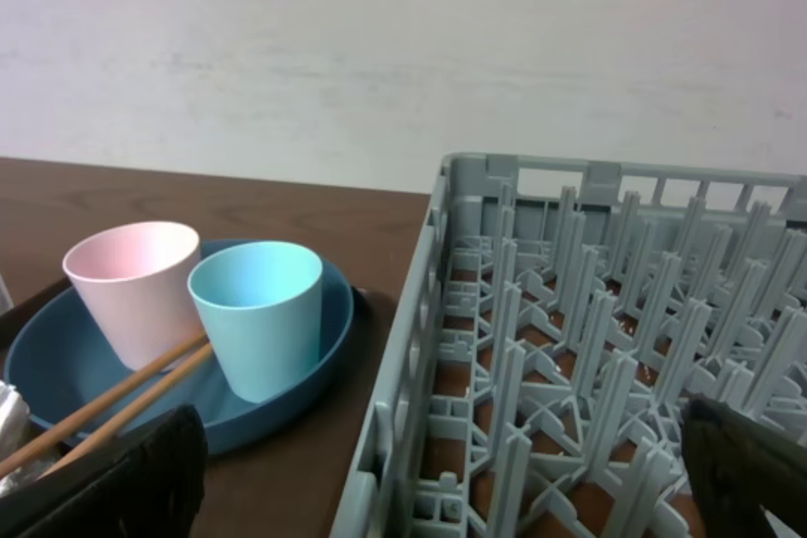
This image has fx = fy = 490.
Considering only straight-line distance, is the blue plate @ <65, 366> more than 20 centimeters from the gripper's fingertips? yes
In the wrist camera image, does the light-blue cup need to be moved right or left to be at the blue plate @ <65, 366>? left
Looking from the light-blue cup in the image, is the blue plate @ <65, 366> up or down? down
